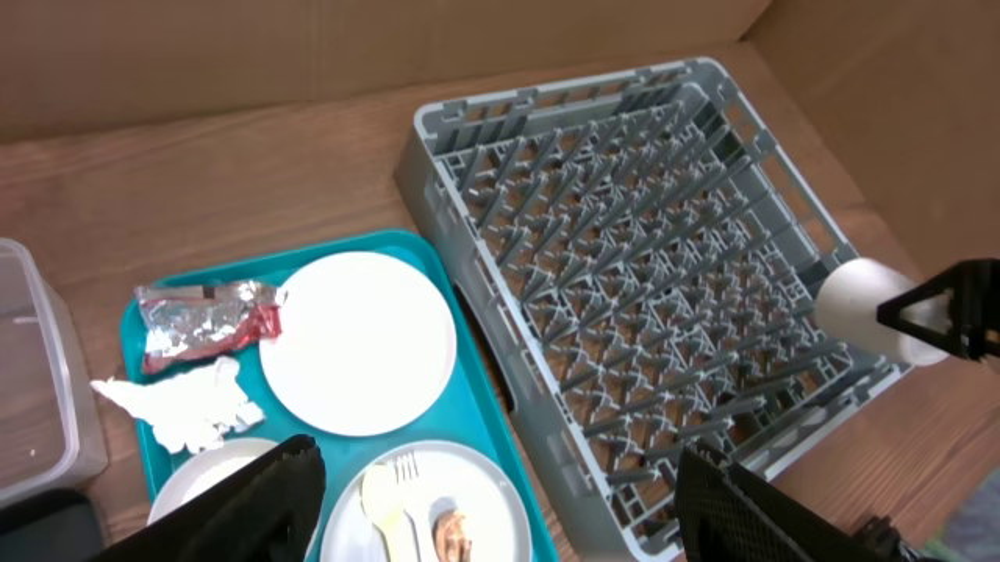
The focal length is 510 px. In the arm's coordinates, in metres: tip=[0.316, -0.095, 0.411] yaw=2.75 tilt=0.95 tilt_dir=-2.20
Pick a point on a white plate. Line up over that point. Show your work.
White plate: at (360, 358)
Where the gripper would land: (352, 512)
Gap right in the image ≈ -0.011 m
Gap up in the image ≈ 0.140 m
Image right, in the arm's axes = (cos(yaw), sin(yaw)) = (cos(2.75), sin(2.75)) = (-0.924, 0.382)
Image up, in the arm's axes = (-sin(yaw), cos(yaw)) = (-0.382, -0.924)
Move = gap right × image right + gap up × image up = -0.011 × (-0.924, 0.382) + 0.140 × (-0.382, -0.924) = (-0.043, -0.134) m
Goal = tip + move = (0.316, -0.095) + (-0.043, -0.134) = (0.273, -0.229) m
Distance to move = √((-0.043)² + (-0.134)²) = 0.141 m
Lined up before moving (within 0.02 m)? 0.141 ≥ 0.02, so no
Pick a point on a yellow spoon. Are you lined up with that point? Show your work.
Yellow spoon: at (383, 500)
Where the gripper would land: (352, 512)
Gap right in the image ≈ 0.025 m
Gap up in the image ≈ 0.010 m
Image right, in the arm's axes = (cos(yaw), sin(yaw)) = (cos(2.75), sin(2.75)) = (-0.924, 0.382)
Image up, in the arm's axes = (-sin(yaw), cos(yaw)) = (-0.382, -0.924)
Move = gap right × image right + gap up × image up = 0.025 × (-0.924, 0.382) + 0.010 × (-0.382, -0.924) = (-0.027, 0.000) m
Goal = tip + move = (0.316, -0.095) + (-0.027, 0.000) = (0.289, -0.095) m
Distance to move = √((-0.027)² + 0.000²) = 0.027 m
Lined up (within 0.02 m)? 0.027 ≥ 0.02, so no
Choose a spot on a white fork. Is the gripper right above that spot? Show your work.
White fork: at (408, 475)
Where the gripper would land: (352, 512)
Gap right in the image ≈ 0.046 m
Gap up in the image ≈ 0.033 m
Image right, in the arm's axes = (cos(yaw), sin(yaw)) = (cos(2.75), sin(2.75)) = (-0.924, 0.382)
Image up, in the arm's axes = (-sin(yaw), cos(yaw)) = (-0.382, -0.924)
Move = gap right × image right + gap up × image up = 0.046 × (-0.924, 0.382) + 0.033 × (-0.382, -0.924) = (-0.055, -0.013) m
Goal = tip + move = (0.316, -0.095) + (-0.055, -0.013) = (0.261, -0.108) m
Distance to move = √((-0.055)² + (-0.013)²) = 0.057 m
Lined up (within 0.02 m)? 0.057 ≥ 0.02, so no
